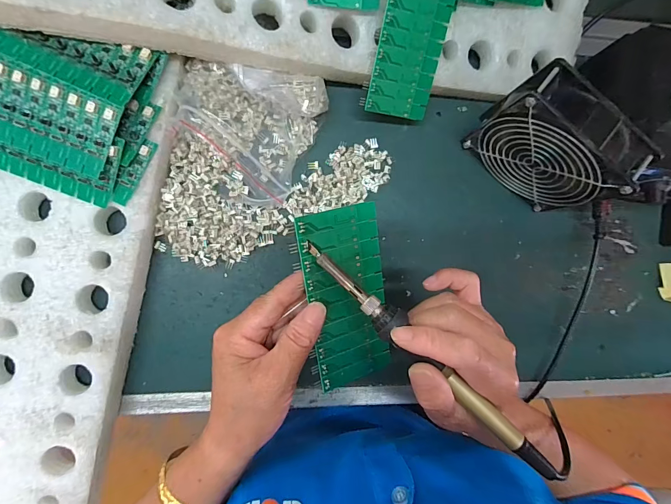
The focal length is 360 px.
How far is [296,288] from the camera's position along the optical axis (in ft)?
0.823

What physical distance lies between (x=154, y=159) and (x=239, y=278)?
0.440ft

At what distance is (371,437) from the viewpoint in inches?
11.75

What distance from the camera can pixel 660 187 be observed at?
0.347 metres

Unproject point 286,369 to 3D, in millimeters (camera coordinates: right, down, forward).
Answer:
(-32, 76, 229)

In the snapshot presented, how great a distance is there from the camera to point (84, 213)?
0.311 m

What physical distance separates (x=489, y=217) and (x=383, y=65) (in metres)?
0.194

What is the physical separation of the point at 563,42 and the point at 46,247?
52.2 cm

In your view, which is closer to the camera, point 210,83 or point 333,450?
point 333,450

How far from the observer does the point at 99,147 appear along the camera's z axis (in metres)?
0.290

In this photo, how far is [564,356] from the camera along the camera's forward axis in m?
0.394

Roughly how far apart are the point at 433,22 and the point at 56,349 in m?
0.439

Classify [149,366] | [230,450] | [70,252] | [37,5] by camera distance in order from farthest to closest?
[149,366], [70,252], [37,5], [230,450]

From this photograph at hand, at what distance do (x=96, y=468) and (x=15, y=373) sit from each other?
107 mm

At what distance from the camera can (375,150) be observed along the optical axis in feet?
1.222

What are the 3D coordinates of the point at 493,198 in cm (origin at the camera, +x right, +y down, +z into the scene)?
(17.3, -5.9, 38.9)

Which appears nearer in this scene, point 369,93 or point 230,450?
point 230,450

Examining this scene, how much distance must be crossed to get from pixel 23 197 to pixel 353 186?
0.960ft

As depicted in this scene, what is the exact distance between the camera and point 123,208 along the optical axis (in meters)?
0.317

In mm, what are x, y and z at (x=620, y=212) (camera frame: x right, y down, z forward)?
(325, -45, 406)

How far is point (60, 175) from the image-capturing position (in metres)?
0.299

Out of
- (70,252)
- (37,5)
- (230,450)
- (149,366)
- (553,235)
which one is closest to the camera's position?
(230,450)

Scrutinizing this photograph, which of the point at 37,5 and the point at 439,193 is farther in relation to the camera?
the point at 439,193
